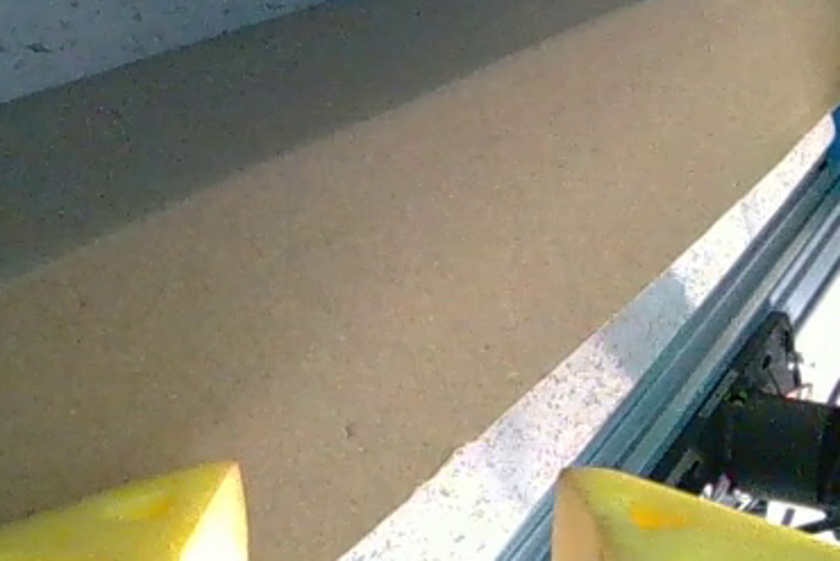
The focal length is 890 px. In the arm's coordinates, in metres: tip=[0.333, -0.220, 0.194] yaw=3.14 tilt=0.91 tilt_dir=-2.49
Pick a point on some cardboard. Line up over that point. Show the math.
Cardboard: at (298, 244)
Where the gripper would land: (273, 470)
Gap right in the image ≈ 0.004 m
Gap up in the image ≈ 0.027 m
Image right, in the arm's axes = (cos(yaw), sin(yaw)) = (cos(3.14), sin(3.14)) = (-1.000, 0.002)
Image up, in the arm's axes = (-sin(yaw), cos(yaw)) = (-0.002, -1.000)
Move = gap right × image right + gap up × image up = 0.004 × (-1.000, 0.002) + 0.027 × (-0.002, -1.000) = (-0.004, -0.027) m
Goal = tip + move = (0.333, -0.220) + (-0.004, -0.027) = (0.329, -0.247) m
Distance to move = √((-0.004)² + (-0.027)²) = 0.027 m
Lined up already (within 0.02 m)? 0.027 ≥ 0.02, so no
